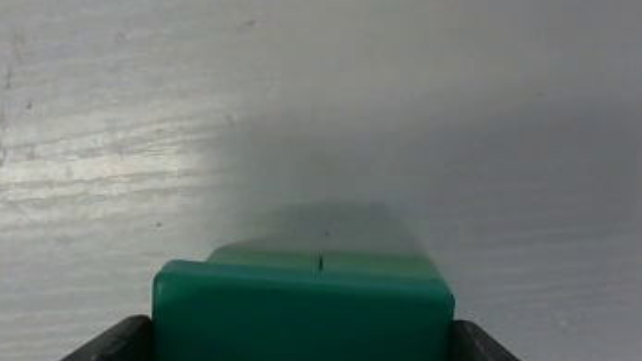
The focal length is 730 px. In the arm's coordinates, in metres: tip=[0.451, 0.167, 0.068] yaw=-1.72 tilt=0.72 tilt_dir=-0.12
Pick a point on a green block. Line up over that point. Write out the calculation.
Green block: pixel (271, 337)
Going straight down, the gripper lands at: (298, 337)
Offset right in the picture ~ -0.005 m
Offset up in the picture ~ 0.001 m
Picture right, in the arm's axes = (cos(yaw), sin(yaw)) = (cos(-1.72), sin(-1.72)) = (-0.149, -0.989)
Picture up, in the arm's axes = (-sin(yaw), cos(yaw)) = (0.989, -0.149)
Move = offset right * picture right + offset up * picture up = -0.005 * (-0.149, -0.989) + 0.001 * (0.989, -0.149) = (0.002, 0.005) m
New position = tip + move = (0.451, 0.167) + (0.002, 0.005) = (0.453, 0.172) m
Length of the move = sqrt(0.002**2 + 0.005**2) = 0.005 m
Lined up before the move (within 0.02 m)? 0.005 < 0.02, so yes
